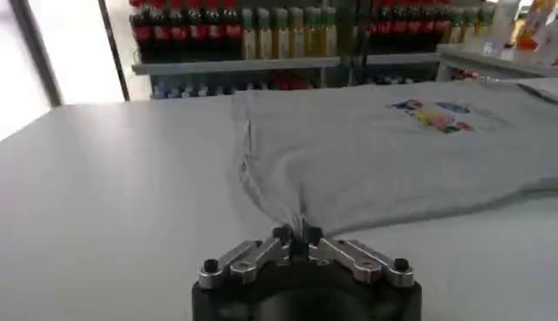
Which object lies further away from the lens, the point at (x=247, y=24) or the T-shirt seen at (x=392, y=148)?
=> point at (x=247, y=24)
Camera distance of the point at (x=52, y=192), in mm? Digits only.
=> 280
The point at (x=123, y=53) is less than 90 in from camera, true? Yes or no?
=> Yes.
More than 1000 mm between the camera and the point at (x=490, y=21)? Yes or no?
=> Yes.
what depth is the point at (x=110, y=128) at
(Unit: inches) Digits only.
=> 17
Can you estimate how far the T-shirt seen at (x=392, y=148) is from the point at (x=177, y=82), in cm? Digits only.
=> 130
